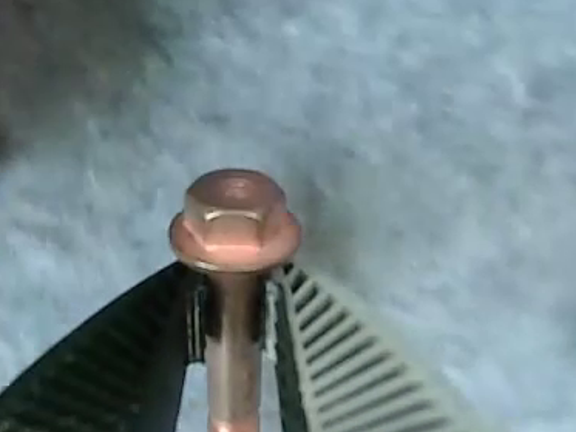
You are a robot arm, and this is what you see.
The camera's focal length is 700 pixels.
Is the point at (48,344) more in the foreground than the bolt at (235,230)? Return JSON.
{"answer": false}

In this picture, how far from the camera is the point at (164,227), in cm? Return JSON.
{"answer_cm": 13.1}

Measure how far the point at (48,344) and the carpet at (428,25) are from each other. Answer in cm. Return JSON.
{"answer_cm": 9.7}

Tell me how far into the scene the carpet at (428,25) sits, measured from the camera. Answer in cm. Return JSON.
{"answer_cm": 11.4}

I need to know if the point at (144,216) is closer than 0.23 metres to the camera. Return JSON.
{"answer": true}

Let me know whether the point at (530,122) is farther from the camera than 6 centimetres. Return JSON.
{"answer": true}

